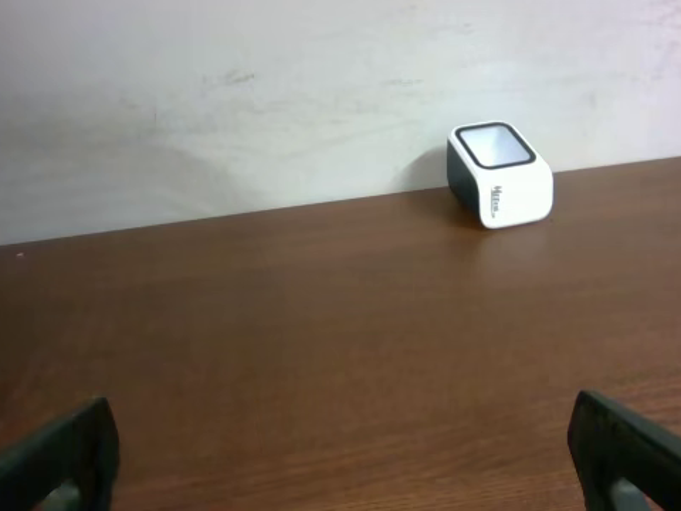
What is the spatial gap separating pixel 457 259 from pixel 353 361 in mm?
179

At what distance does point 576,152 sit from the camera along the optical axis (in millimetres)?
641

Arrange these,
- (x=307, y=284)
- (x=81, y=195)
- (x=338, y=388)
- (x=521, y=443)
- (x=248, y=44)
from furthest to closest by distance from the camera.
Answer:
(x=81, y=195)
(x=248, y=44)
(x=307, y=284)
(x=338, y=388)
(x=521, y=443)

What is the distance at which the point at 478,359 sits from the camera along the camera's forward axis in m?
0.350

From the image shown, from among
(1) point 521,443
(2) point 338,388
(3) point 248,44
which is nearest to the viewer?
(1) point 521,443

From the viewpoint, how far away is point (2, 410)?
1.149ft

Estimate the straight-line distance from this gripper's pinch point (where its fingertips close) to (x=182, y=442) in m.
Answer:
0.256

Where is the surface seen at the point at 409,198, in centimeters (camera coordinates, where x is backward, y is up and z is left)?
(-62.3, 7.8, -9.3)

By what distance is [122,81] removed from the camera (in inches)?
21.15

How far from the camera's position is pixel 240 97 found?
1.834 ft

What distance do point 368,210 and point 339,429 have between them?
34.3cm

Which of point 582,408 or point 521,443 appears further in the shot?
point 521,443

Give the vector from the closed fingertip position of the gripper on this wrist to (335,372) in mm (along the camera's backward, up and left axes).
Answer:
(-257, -55, 4)

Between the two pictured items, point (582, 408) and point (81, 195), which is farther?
point (81, 195)

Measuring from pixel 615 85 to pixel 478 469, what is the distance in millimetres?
556

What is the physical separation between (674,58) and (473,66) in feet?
0.895

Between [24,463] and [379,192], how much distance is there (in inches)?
23.34

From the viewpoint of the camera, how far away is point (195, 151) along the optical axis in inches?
23.06

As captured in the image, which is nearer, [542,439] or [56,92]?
[542,439]

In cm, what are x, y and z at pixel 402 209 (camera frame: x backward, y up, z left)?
(-59.4, 5.9, -8.0)

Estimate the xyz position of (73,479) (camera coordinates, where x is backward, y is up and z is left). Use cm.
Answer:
(-8.1, -3.9, 4.7)

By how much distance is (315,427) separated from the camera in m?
0.308

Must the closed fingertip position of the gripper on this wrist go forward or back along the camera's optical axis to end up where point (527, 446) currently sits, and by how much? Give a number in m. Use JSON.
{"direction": "forward", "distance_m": 0.185}

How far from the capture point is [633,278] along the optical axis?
0.418 meters

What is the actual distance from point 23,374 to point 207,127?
0.336m

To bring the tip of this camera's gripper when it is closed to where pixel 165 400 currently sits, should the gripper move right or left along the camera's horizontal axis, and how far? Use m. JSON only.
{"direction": "left", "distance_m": 0.131}

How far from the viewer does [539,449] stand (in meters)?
0.279
